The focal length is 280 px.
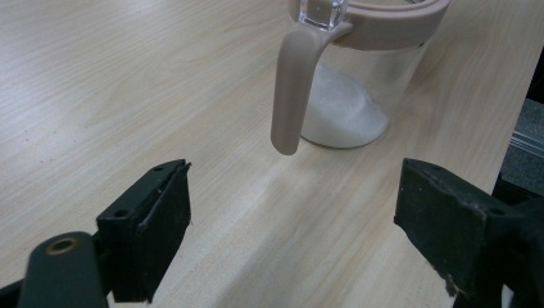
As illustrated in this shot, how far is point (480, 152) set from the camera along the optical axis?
195 mm

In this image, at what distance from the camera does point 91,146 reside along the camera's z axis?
0.619 ft

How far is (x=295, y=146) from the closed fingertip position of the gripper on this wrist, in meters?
0.043

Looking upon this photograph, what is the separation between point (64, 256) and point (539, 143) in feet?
4.343

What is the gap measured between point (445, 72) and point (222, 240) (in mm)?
243

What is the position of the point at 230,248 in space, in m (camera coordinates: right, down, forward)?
(-0.023, 0.051, 0.150)

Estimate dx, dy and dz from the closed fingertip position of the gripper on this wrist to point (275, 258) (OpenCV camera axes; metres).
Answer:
(-0.008, 0.048, 0.033)

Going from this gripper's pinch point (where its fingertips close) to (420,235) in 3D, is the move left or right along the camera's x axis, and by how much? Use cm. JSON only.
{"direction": "right", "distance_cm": 3.5}

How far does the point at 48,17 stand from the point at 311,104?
30.9 cm

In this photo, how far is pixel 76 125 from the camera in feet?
0.658

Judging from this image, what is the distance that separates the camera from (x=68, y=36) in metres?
0.270

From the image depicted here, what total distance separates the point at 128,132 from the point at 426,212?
7.49 inches

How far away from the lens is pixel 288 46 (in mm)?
117

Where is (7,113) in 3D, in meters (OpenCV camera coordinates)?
(-0.196, -0.030, 0.204)

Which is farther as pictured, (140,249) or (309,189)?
(309,189)

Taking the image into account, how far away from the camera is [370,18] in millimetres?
119

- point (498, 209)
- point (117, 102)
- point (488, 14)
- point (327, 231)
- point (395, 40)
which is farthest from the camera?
point (488, 14)

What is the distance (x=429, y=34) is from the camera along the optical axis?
0.432ft

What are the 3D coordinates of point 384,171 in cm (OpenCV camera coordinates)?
(7.4, 1.1, 18.3)

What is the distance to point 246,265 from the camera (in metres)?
0.145

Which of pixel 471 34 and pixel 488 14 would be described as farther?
pixel 488 14

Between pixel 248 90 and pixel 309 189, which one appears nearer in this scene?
pixel 309 189

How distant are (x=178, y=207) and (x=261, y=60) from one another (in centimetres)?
19.5

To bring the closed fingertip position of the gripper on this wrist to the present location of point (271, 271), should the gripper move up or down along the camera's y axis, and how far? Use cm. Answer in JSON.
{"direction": "down", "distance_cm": 5.3}

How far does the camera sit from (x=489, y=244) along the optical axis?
2.43 inches

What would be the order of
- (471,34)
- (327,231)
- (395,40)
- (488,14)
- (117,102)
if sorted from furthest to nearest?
1. (488,14)
2. (471,34)
3. (117,102)
4. (327,231)
5. (395,40)

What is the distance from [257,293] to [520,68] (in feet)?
1.008
